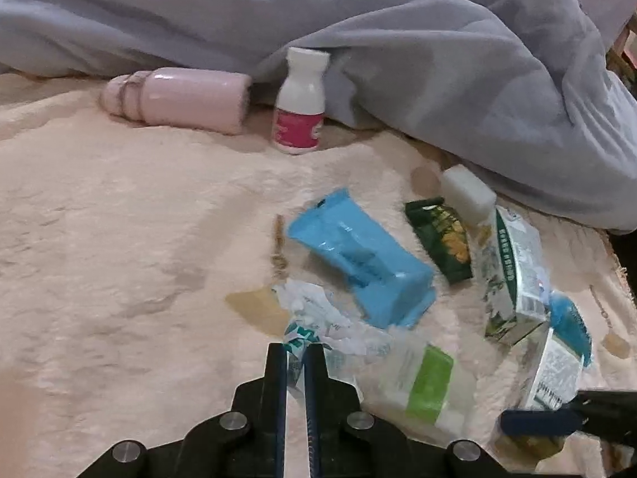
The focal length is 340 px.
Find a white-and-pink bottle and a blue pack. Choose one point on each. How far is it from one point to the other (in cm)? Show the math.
White-and-pink bottle: at (299, 110), depth ≈ 31.0 cm
Blue pack: at (389, 282), depth ≈ 24.1 cm
Gap in the image plane ≈ 17.6 cm
Depth gap = 31.0 − 24.1 = 6.9 cm
Total distance = √(gap in the image plane² + depth gap²) = √(17.6² + 6.9²) = 18.9 cm
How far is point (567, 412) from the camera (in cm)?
14.8
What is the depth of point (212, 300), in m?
0.222
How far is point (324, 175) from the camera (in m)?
0.304
